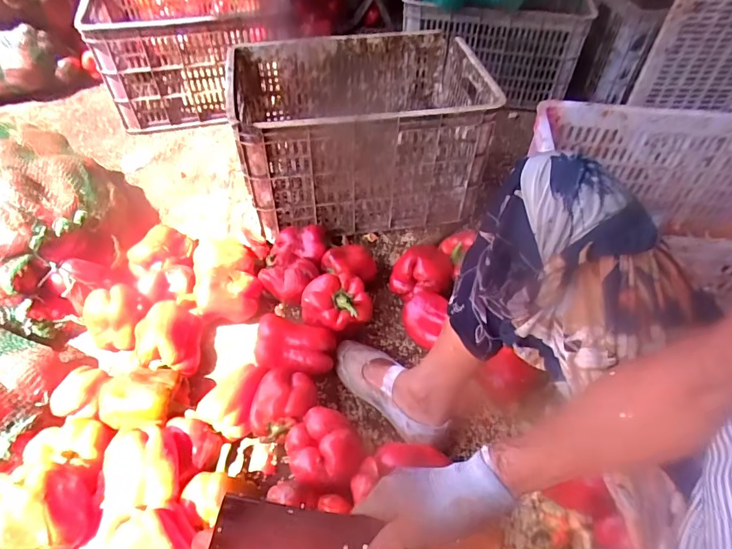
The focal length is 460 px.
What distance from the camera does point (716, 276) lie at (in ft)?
2.184

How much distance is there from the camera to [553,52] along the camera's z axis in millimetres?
1298

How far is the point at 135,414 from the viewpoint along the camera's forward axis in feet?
2.121

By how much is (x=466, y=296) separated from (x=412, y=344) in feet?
0.940

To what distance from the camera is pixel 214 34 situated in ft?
3.834

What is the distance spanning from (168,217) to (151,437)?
612 mm

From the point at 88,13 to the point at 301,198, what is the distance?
0.828m

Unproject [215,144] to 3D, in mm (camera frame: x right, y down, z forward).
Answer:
(-423, -365, 1282)

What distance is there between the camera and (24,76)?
4.484 feet

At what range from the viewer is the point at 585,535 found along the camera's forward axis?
61.9 centimetres

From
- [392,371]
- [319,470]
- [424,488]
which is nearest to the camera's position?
[424,488]

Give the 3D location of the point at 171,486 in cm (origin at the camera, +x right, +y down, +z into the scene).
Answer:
(-24.9, 27.2, 58.6)

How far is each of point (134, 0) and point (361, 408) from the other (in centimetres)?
139.9

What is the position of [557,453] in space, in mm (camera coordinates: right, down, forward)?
(157, 147, 375)

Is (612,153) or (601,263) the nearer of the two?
(601,263)

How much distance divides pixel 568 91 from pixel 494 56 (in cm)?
25.2

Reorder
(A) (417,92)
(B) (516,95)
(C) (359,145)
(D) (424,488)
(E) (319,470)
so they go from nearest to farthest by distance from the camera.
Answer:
(D) (424,488) < (E) (319,470) < (C) (359,145) < (A) (417,92) < (B) (516,95)

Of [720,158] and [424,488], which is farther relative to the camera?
[720,158]

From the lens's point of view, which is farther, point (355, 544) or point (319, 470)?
point (319, 470)

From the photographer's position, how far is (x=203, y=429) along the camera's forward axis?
657 millimetres

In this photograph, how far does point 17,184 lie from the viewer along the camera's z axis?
0.793 metres

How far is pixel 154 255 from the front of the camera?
86.8cm

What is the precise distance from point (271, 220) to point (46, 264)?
407 millimetres
